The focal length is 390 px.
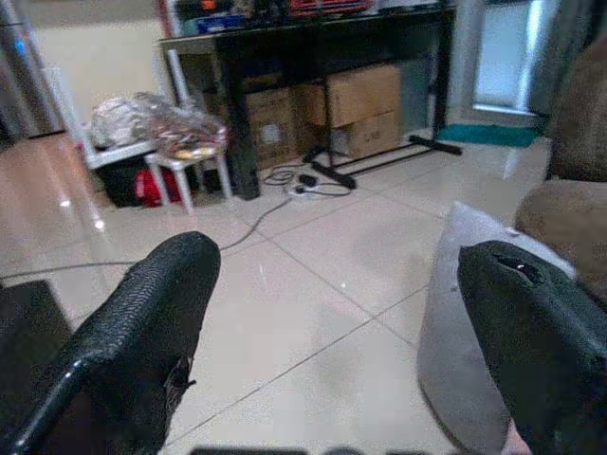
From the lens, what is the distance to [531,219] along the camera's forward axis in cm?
68.2

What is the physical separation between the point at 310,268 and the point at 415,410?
54.7 centimetres

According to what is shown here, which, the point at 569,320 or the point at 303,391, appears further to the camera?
the point at 303,391

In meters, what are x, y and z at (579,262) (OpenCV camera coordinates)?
(0.388, 0.050, 0.556)

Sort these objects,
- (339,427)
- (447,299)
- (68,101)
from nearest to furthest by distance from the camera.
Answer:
(447,299)
(339,427)
(68,101)

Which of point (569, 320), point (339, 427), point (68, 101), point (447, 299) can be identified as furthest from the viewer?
point (68, 101)

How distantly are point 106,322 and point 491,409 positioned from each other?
2.249 ft

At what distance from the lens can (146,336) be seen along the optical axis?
0.213ft

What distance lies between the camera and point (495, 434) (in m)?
0.627

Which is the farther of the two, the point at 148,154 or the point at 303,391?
the point at 148,154

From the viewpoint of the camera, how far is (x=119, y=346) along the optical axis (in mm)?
61

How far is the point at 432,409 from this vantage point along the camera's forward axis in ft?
2.565

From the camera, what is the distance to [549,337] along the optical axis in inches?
2.68

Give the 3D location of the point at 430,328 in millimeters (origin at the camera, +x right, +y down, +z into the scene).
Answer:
(213, 180, 688)

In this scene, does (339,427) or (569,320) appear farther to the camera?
(339,427)

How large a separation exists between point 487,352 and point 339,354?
0.879 m

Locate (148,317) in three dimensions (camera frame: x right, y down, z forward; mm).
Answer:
(-27, 15, 65)

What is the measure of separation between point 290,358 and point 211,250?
2.915 ft

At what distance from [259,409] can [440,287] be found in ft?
1.543

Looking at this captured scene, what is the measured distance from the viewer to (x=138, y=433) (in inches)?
2.55

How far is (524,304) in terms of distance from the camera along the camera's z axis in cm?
7.0

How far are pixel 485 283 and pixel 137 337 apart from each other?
70 mm

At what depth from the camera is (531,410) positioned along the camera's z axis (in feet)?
0.240
